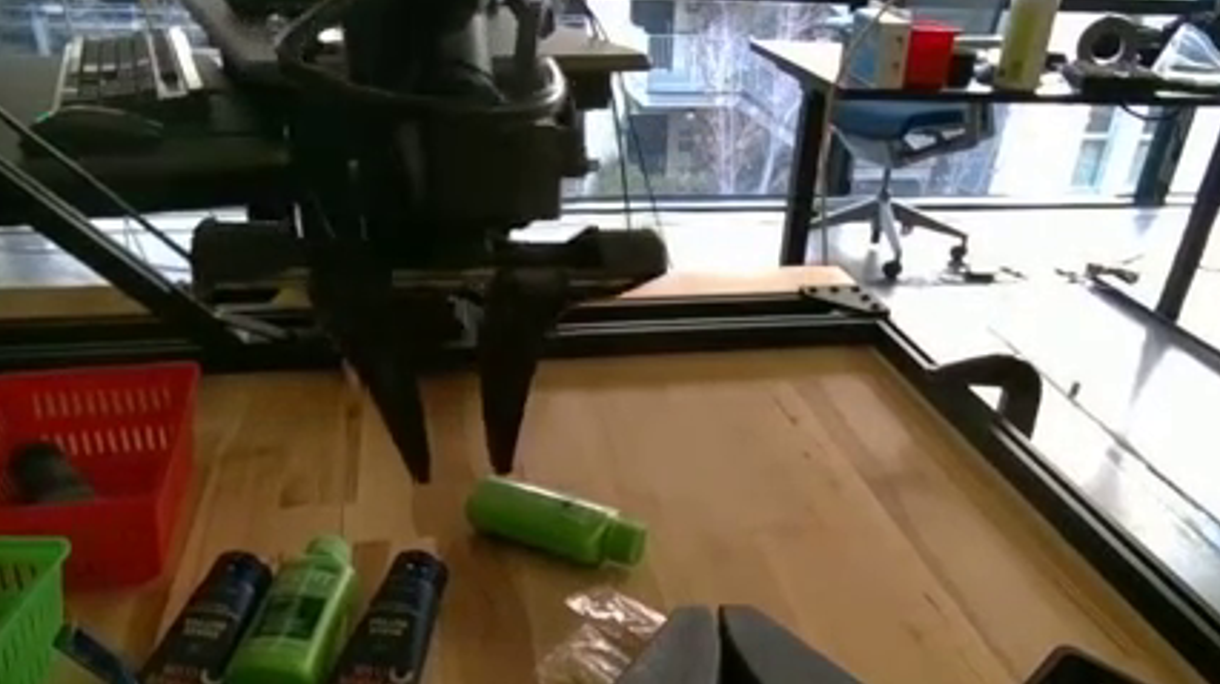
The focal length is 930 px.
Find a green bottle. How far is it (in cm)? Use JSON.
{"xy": [557, 522], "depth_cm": 49.7}
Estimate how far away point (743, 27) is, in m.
3.404
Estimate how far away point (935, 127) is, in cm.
325.1
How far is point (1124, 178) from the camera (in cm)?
379.4
